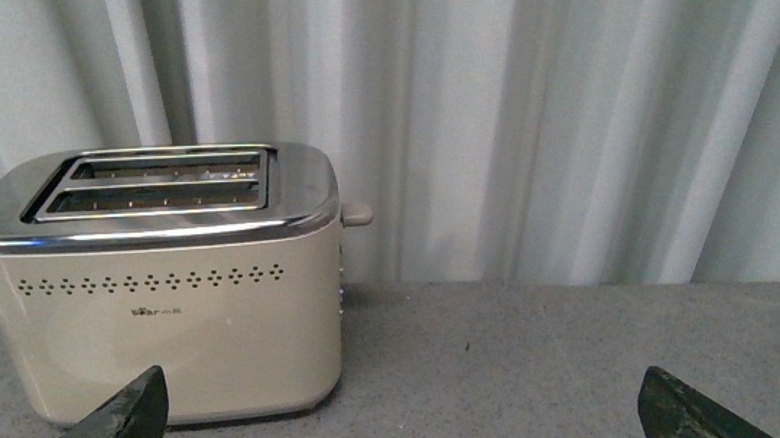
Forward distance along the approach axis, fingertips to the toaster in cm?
23.5
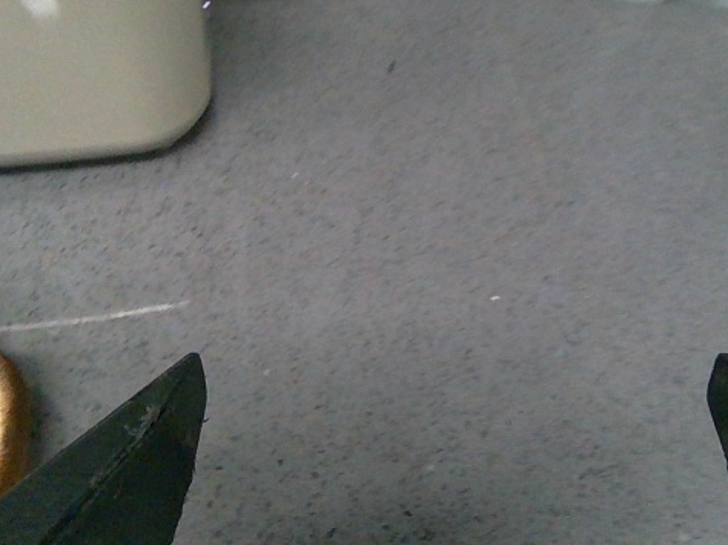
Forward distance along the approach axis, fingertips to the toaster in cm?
18.6
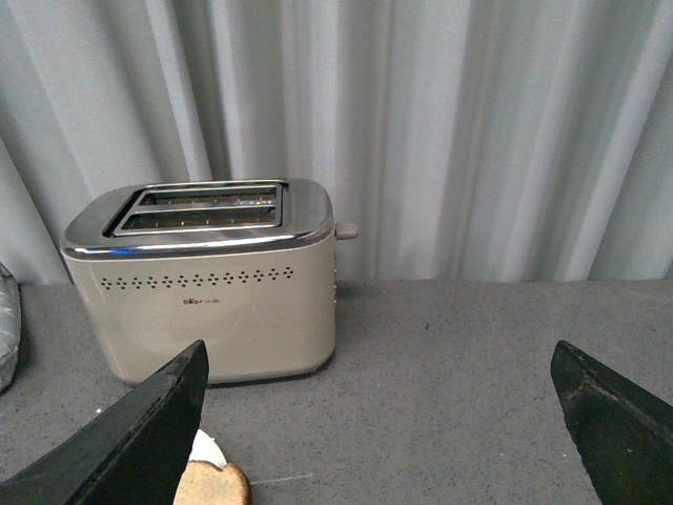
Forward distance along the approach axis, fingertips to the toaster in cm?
23.5
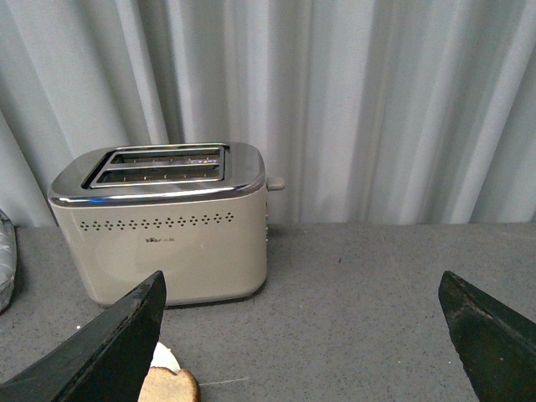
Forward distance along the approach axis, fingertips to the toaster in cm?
23.5
